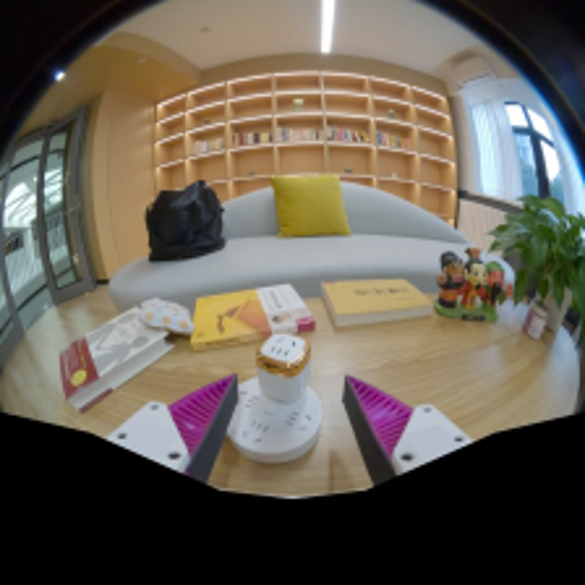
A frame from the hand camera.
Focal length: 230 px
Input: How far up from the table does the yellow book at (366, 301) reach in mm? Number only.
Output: 31
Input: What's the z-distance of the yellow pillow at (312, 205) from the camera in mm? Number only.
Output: 1143
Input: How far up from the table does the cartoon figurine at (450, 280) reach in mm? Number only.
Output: 115
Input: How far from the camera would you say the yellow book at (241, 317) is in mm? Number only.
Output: 379
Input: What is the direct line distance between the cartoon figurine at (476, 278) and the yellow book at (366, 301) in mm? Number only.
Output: 241
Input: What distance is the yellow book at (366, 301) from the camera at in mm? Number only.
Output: 398
